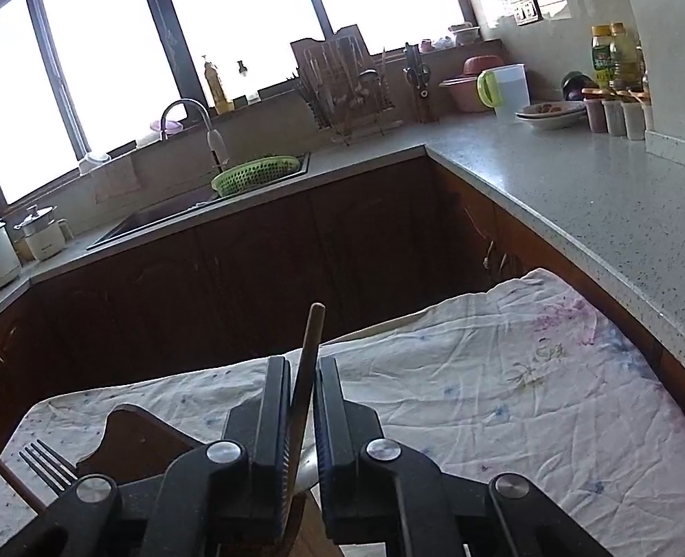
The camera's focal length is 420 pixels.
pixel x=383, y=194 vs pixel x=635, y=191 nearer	pixel x=635, y=191
